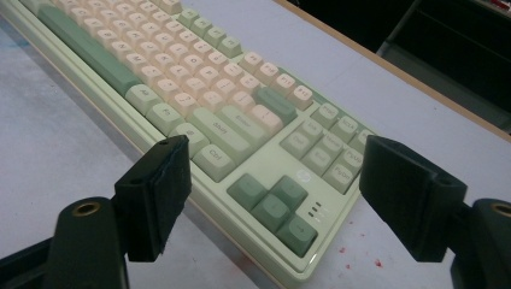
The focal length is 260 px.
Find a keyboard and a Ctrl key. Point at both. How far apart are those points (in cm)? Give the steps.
Keyboard: at (165, 72), depth: about 20.9 cm
Ctrl key: at (211, 159), depth: about 16.3 cm
Difference across the image: about 8.0 cm
Depth difference = 20.9 - 16.3 = 4.6 cm
Total distance = sqrt(difference across the image^2 + depth difference^2) = sqrt(8.0^2 + 4.6^2) = 9.2 cm
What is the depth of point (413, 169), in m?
0.08
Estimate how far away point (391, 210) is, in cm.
8.5
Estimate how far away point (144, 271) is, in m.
0.14
